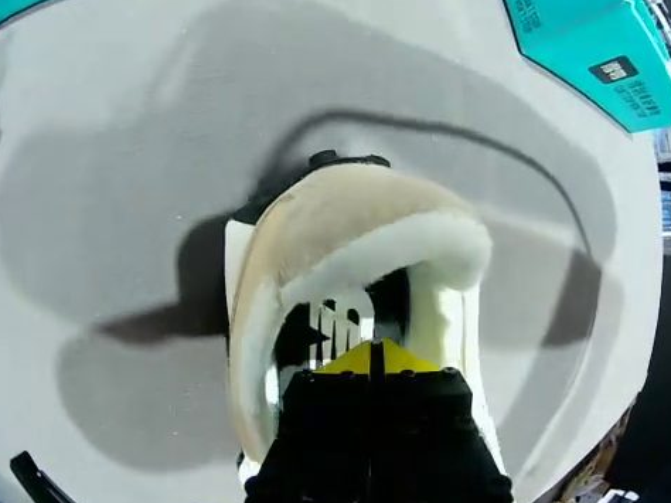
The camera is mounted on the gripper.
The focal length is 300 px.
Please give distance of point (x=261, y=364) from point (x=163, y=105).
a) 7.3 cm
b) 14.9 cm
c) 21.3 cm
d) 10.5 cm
b
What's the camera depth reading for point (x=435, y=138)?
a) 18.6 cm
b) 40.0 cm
a
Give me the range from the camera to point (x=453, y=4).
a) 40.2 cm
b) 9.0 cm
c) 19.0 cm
c
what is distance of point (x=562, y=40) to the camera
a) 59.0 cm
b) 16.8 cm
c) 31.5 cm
b
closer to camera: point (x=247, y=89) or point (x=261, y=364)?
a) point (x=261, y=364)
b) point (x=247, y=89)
a
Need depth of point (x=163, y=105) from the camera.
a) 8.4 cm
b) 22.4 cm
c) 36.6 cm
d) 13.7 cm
d
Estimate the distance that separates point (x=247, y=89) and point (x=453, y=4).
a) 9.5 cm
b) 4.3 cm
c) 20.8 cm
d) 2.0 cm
c
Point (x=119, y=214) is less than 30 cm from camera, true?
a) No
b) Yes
b
